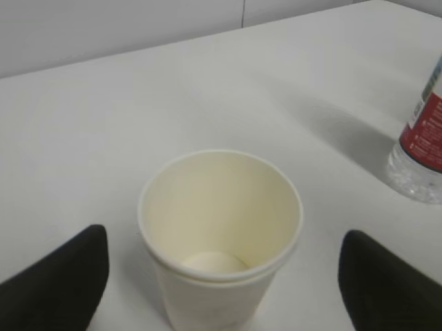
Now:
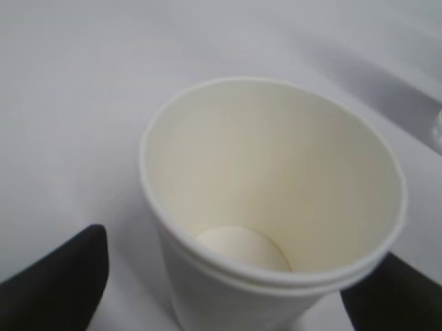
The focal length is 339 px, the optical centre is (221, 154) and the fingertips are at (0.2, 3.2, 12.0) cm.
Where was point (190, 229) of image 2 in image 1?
[176, 253]
